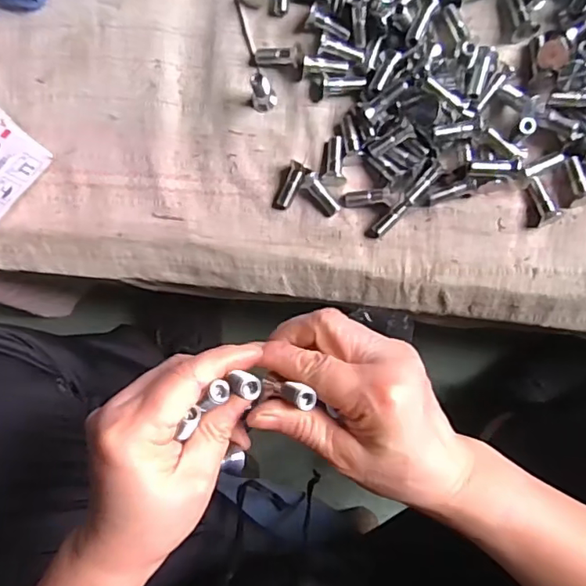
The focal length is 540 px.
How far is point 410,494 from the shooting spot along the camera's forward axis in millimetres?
259

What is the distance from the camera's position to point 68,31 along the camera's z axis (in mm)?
481

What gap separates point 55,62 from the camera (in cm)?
48.0

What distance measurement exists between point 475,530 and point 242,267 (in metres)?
0.268

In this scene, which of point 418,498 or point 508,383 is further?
point 508,383

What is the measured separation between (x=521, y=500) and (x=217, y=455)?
0.160 meters

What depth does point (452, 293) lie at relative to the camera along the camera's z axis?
0.436 metres

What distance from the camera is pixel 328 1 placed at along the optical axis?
0.445 metres

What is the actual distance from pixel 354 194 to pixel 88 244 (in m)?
0.225

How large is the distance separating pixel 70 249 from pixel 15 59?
6.75 inches

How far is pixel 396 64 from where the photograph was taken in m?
0.437

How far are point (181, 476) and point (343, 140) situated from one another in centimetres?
29.5

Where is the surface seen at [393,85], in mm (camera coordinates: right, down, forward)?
(75, -151, 421)

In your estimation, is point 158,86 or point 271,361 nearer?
point 271,361

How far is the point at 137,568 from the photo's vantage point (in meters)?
0.245

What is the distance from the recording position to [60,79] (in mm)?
478

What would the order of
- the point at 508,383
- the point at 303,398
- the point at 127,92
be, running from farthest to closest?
the point at 508,383 > the point at 127,92 > the point at 303,398

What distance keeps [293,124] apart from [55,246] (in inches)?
8.79

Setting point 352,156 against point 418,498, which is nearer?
point 418,498

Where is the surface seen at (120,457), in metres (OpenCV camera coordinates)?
(-0.075, 0.072, 0.229)

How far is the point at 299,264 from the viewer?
1.442 feet

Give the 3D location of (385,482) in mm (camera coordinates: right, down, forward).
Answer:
(46, 94, 257)

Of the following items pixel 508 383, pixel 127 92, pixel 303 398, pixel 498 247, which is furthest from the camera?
pixel 508 383
